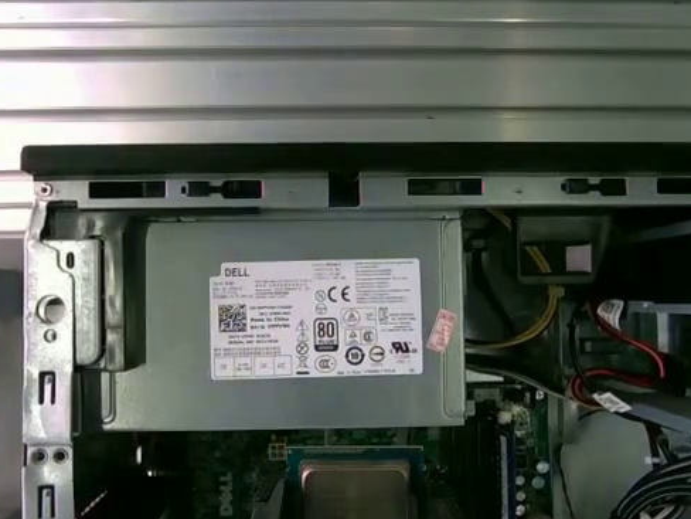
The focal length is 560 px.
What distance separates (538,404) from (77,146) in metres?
0.297

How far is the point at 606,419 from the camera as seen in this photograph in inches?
14.43

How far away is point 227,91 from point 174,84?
0.035m

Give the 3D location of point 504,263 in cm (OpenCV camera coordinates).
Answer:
(10.3, 0.2, 36.8)

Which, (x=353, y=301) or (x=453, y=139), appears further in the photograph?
(x=453, y=139)

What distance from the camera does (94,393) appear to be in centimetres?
19.6

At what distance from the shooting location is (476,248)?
36.6cm

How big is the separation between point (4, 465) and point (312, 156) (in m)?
0.297

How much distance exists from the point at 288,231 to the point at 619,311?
0.190 metres

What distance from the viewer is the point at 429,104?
0.379 m

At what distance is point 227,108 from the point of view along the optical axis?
36.9 cm

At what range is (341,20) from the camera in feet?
1.240

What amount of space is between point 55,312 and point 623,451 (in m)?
0.349

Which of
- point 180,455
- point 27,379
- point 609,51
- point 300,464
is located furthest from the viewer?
point 609,51

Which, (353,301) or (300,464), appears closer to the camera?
(300,464)

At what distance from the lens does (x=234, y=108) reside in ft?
1.212

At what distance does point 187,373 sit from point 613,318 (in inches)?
8.70

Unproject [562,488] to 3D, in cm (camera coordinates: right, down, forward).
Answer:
(13.6, 14.3, 34.9)

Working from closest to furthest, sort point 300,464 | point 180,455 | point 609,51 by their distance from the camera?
1. point 300,464
2. point 180,455
3. point 609,51

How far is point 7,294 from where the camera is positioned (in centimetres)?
32.9

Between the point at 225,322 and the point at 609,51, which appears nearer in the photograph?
the point at 225,322

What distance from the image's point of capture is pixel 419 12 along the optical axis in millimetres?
382

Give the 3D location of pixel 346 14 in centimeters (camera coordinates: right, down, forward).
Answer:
(0.0, -16.2, 37.8)
